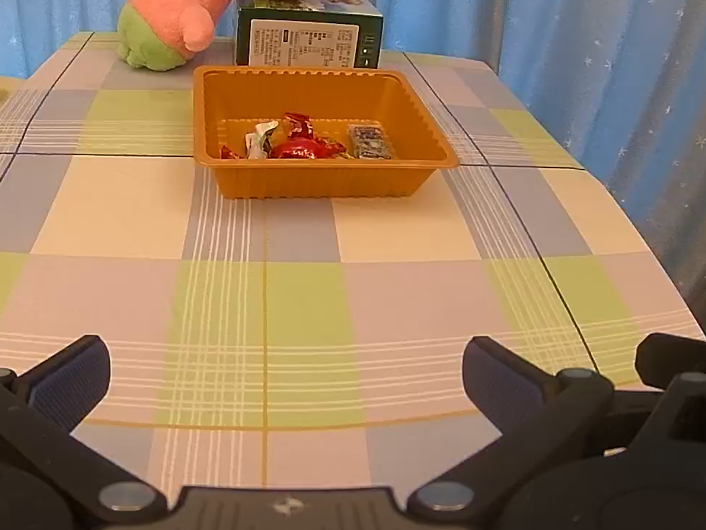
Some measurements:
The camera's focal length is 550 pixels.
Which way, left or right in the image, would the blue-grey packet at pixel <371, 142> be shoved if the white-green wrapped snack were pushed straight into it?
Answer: right
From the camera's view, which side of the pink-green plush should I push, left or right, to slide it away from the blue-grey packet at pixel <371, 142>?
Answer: right
